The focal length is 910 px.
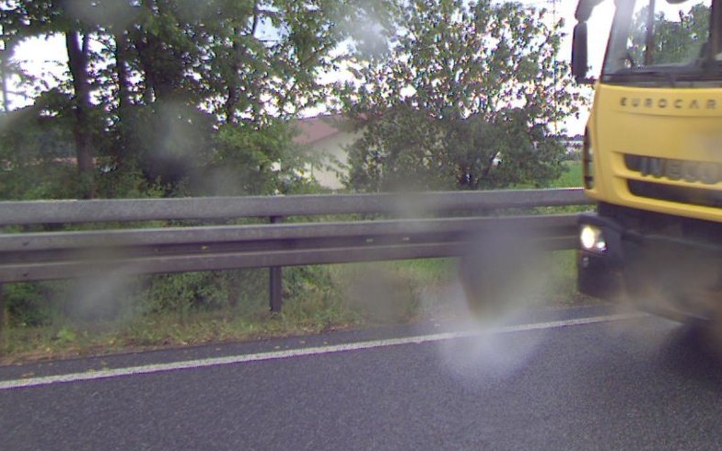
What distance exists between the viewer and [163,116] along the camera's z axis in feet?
34.7

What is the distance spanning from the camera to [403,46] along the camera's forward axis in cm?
3376

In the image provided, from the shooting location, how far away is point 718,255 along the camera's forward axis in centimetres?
600

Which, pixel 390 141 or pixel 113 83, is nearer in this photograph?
pixel 113 83

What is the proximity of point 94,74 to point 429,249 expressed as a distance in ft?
21.1

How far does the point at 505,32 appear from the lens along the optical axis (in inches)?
1298

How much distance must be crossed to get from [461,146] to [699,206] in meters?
27.1

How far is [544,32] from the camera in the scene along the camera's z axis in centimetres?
2999

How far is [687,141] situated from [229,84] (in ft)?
20.7

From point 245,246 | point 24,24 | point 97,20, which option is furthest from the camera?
point 97,20

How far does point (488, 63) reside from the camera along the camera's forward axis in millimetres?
30059

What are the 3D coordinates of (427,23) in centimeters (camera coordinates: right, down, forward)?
(219, -636, 2912)

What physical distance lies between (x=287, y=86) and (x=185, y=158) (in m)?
1.79

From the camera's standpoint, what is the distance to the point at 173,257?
6.56 m

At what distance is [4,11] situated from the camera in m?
8.63

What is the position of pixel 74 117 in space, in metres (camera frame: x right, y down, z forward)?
(-2.89, -1.07, 9.28)

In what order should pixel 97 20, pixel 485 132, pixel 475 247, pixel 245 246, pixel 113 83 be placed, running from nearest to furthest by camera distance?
pixel 245 246, pixel 475 247, pixel 97 20, pixel 113 83, pixel 485 132

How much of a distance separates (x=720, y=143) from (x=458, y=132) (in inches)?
1037

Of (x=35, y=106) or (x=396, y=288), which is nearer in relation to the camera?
(x=35, y=106)

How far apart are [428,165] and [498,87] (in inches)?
259

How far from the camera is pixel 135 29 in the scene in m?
9.27

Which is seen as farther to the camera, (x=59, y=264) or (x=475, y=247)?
(x=475, y=247)

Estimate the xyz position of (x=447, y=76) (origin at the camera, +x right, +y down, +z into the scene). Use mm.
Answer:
(2946, -4864, 30336)
